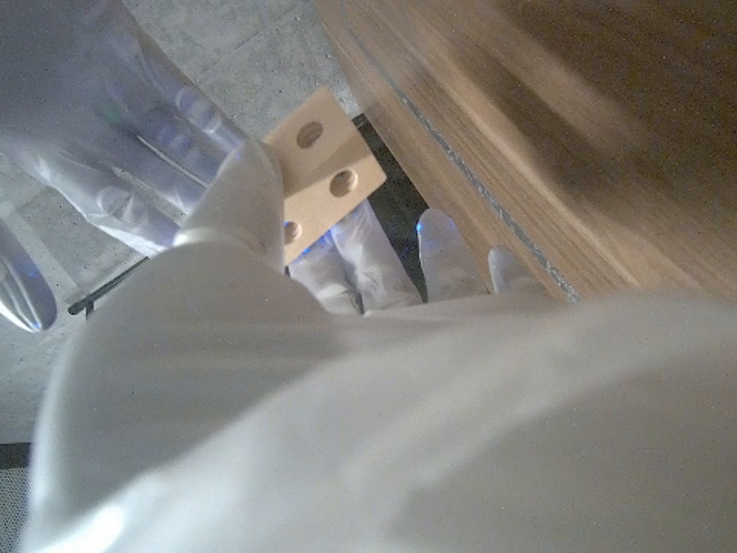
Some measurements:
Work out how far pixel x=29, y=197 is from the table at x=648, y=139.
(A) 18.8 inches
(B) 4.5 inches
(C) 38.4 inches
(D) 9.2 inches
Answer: (C)
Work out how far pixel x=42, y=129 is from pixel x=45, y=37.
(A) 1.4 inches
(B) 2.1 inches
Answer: (A)
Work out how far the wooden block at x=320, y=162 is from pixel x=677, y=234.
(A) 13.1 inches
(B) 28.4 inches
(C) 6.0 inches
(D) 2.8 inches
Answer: (C)
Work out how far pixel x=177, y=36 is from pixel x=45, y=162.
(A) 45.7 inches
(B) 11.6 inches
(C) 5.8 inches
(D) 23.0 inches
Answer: (D)
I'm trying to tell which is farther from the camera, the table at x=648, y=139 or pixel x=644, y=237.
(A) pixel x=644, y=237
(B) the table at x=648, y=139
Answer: (A)
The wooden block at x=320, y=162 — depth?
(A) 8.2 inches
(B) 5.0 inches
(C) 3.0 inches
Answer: (B)
